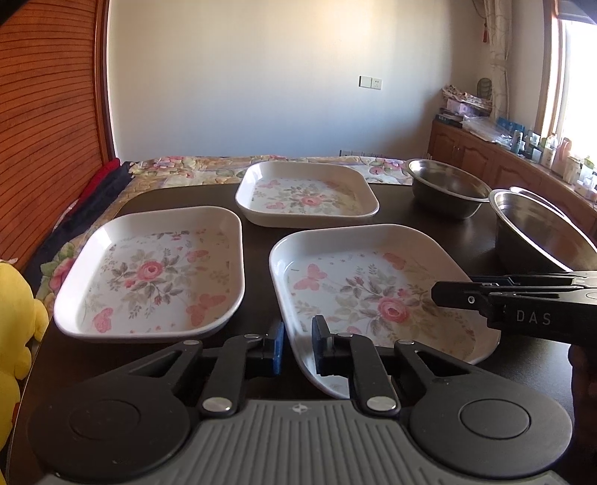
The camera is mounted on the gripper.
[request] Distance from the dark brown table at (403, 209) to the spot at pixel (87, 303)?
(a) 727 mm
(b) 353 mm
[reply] b
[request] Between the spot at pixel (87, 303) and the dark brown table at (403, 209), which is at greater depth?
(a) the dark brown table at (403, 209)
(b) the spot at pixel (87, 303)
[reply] a
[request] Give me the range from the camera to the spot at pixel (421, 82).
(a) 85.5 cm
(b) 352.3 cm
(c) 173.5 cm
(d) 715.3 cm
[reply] c
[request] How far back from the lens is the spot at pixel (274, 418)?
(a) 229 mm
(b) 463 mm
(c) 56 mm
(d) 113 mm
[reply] c
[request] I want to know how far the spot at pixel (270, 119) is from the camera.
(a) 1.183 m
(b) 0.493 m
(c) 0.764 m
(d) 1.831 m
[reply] d
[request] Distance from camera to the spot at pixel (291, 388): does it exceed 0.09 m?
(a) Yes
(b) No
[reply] a
